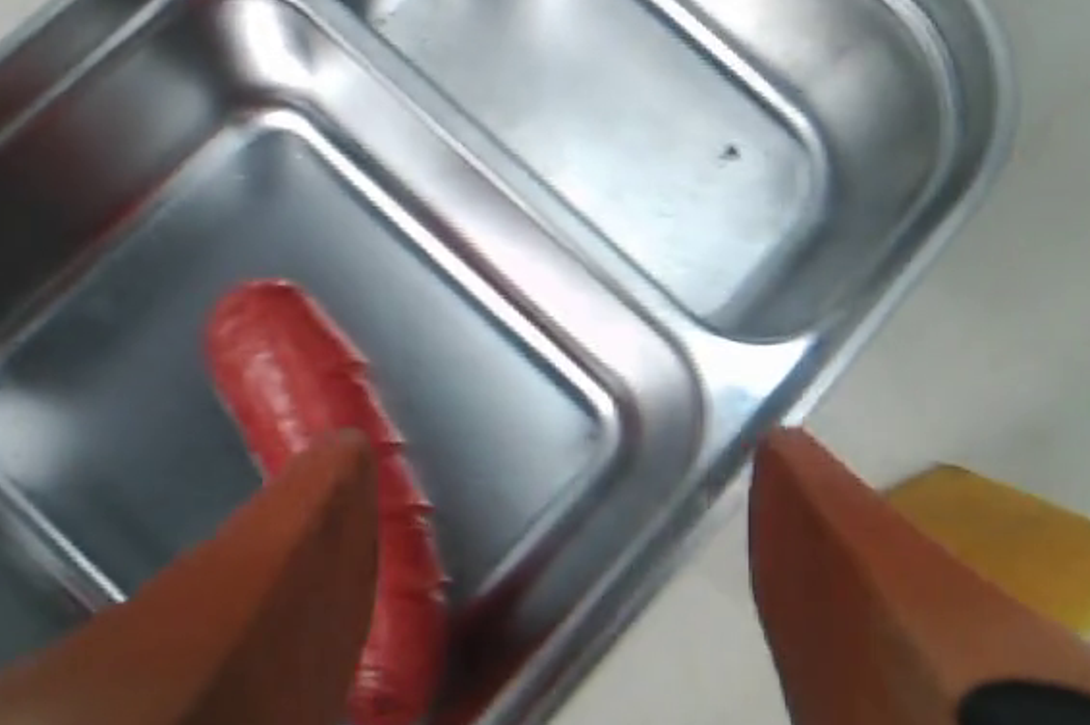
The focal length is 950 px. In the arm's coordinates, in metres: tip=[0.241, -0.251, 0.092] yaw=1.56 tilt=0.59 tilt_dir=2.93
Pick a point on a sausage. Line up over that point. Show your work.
Sausage: pixel (274, 369)
Where the gripper would land: (503, 485)
Offset right in the picture ≈ -0.049 m
Offset up in the picture ≈ 0.024 m
Picture right, in the arm's axes = (cos(yaw), sin(yaw)) = (cos(1.56), sin(1.56)) = (0.011, 1.000)
Picture up, in the arm's axes = (-sin(yaw), cos(yaw)) = (-1.000, 0.011)
Move = offset right · picture right + offset up · picture up = -0.049 · (0.011, 1.000) + 0.024 · (-1.000, 0.011) = (-0.025, -0.049) m
Goal = tip + move = (0.241, -0.251) + (-0.025, -0.049) = (0.216, -0.300) m
Length of the move = √((-0.025)² + (-0.049)²) = 0.055 m
Lined up to begin with (within 0.02 m)? 0.055 ≥ 0.02, so no
